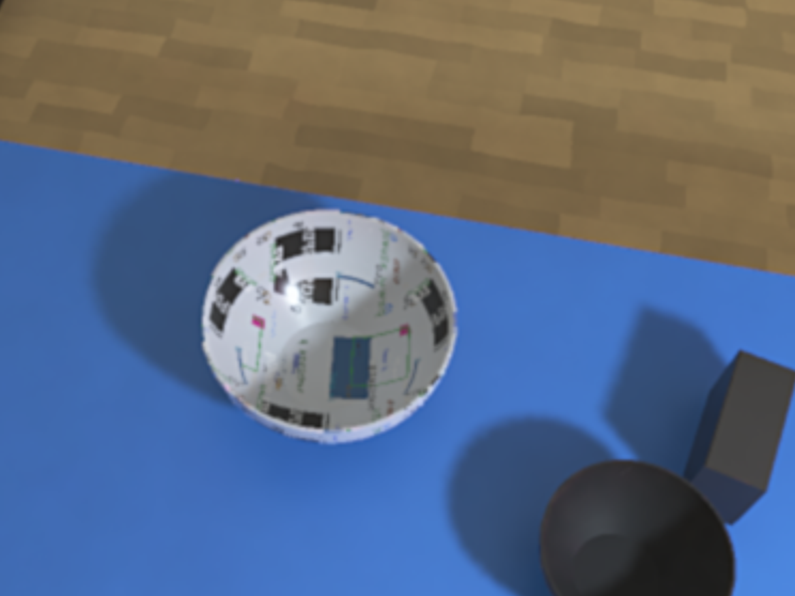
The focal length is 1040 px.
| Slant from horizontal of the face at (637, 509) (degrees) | 53 deg |
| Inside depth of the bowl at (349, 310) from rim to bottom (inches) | 2.2in |
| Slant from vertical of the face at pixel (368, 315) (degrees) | 53 deg |
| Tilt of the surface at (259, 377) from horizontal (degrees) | 40 deg |
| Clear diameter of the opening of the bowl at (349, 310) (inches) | 5.0in |
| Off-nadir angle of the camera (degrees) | 31 deg |
